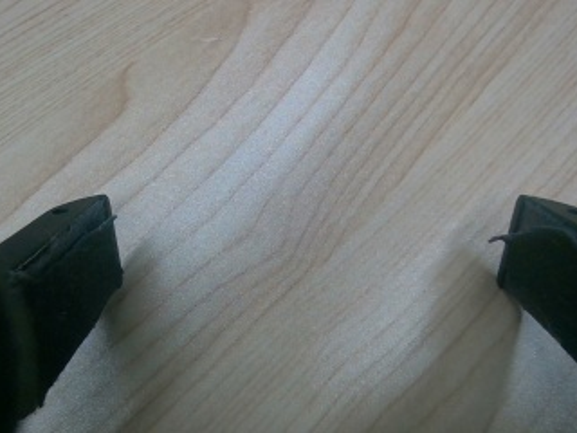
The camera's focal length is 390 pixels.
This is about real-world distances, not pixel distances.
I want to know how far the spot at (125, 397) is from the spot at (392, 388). Estimated: 5.9 centimetres.
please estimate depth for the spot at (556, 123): 11.7 centimetres, roughly.
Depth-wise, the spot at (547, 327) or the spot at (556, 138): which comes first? The spot at (547, 327), by the look of it.
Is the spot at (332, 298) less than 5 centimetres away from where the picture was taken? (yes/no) no
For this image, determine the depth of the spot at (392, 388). Estimated at 8.8 centimetres.
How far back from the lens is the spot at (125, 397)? Approximately 8.5 centimetres.
